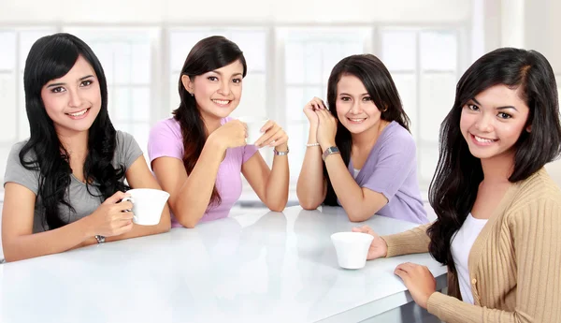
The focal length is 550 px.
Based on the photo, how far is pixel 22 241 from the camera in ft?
4.63

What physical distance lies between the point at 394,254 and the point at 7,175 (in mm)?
1030

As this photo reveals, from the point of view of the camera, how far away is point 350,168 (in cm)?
201

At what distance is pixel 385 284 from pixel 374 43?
3.64 meters

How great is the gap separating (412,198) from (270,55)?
277 cm

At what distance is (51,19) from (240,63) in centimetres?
321

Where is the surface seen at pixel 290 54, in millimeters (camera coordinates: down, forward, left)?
(-884, 4570, -81)

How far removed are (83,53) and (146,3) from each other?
3.10 m

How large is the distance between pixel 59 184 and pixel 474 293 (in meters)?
1.10

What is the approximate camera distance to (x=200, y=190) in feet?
5.49

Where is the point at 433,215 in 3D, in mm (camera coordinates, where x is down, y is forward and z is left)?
(426, 4328, -1200)

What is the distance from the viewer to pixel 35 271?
120 centimetres

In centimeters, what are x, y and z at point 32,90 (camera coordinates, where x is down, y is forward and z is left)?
(-20, 152, 68)

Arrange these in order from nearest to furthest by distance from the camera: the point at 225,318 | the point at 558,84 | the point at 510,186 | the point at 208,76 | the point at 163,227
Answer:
1. the point at 225,318
2. the point at 510,186
3. the point at 163,227
4. the point at 208,76
5. the point at 558,84

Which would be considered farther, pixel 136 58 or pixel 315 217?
pixel 136 58

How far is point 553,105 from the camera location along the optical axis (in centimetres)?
107

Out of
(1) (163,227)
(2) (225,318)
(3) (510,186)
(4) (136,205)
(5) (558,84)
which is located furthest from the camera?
(5) (558,84)

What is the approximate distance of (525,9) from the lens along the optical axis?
159 inches

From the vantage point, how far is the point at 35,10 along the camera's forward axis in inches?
177

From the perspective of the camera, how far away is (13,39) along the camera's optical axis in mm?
4547

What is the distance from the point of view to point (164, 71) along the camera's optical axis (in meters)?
4.49

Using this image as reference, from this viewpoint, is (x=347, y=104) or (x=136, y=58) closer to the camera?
(x=347, y=104)

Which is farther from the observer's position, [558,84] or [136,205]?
[558,84]
